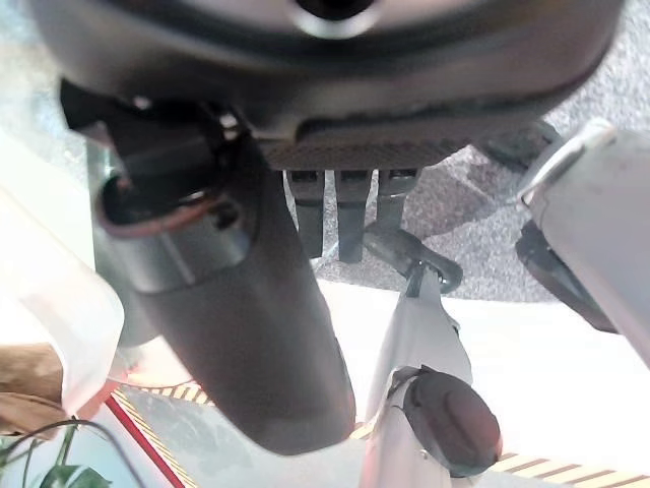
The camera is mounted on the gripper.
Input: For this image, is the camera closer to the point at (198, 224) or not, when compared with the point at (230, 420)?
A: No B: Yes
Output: B
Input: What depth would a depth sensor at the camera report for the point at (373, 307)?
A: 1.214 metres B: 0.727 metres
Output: B
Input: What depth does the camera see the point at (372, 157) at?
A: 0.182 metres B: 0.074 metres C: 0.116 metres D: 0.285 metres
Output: B
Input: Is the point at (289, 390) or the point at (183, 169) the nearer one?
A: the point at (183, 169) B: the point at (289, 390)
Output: A
